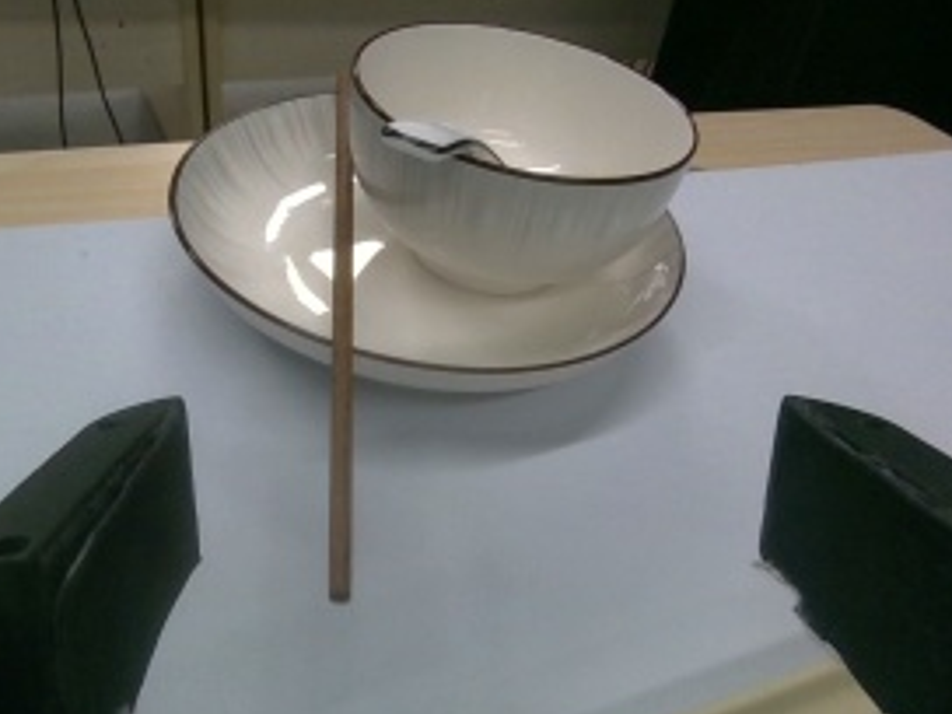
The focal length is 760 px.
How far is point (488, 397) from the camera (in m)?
0.247
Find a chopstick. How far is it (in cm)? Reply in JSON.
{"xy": [341, 285], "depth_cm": 21.7}
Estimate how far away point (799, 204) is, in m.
0.376
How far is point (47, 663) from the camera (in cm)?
6.3
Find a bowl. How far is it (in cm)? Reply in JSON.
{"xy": [523, 225], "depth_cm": 21.9}
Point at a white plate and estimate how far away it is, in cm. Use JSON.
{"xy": [449, 337], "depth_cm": 25.7}
